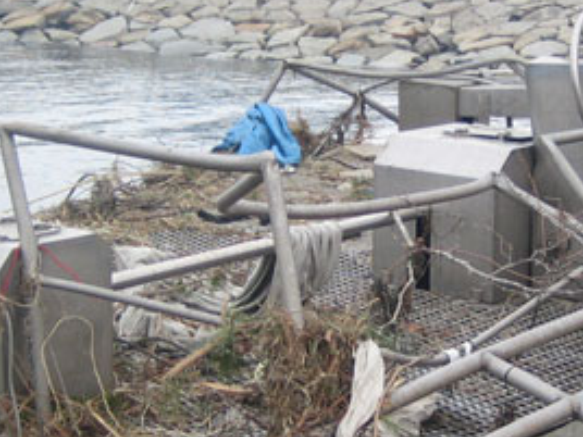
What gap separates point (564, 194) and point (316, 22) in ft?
82.5

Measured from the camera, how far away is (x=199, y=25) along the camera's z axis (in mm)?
33435

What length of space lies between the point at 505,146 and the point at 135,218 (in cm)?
307

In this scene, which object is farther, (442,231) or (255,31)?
(255,31)

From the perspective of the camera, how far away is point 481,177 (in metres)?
6.32

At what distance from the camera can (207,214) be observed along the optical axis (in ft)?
19.8

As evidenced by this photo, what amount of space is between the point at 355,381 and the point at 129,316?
1.91 metres

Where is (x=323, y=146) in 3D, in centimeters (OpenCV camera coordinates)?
(24, -55, 1126)

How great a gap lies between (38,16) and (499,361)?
3264 cm

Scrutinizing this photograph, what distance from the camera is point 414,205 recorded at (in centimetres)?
553

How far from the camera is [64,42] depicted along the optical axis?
3466 cm

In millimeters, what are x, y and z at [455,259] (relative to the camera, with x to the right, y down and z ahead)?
(691, 174, 6193)

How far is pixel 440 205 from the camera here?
21.7 feet

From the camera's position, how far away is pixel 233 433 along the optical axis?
4988 millimetres

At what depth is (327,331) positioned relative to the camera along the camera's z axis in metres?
4.14

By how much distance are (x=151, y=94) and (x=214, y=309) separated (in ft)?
66.1

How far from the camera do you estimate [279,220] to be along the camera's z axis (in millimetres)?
4604

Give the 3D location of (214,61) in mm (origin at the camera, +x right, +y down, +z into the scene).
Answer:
(-1600, -3251, 30896)

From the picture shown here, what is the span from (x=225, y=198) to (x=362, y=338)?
0.76 metres
